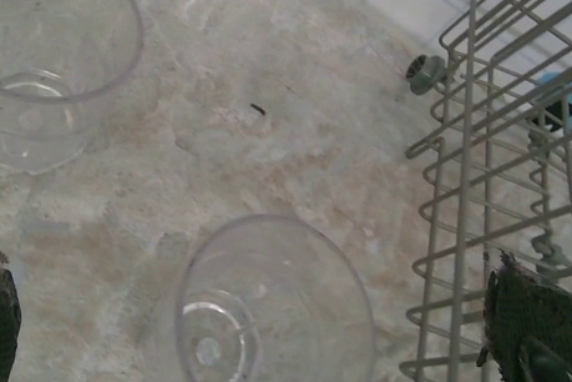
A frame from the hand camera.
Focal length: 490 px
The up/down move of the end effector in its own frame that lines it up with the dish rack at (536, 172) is 16.6cm down.
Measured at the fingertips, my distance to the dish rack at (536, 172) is 42.9cm.
